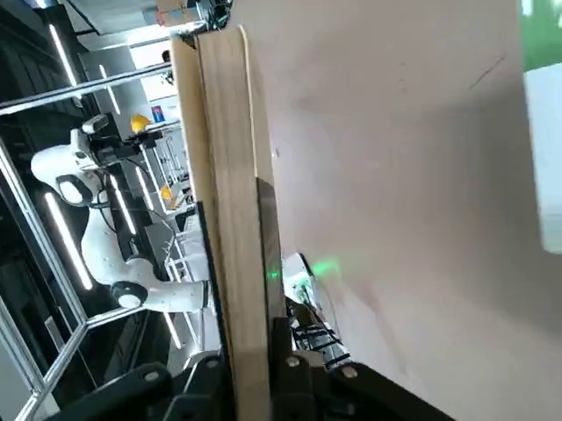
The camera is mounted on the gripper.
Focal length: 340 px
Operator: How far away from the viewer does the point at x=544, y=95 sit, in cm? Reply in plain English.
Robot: That's 21.5 centimetres.
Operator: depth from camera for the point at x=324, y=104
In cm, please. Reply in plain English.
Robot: About 67.0 centimetres from the camera.
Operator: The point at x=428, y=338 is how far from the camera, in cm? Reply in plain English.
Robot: It's about 54.6 centimetres away.
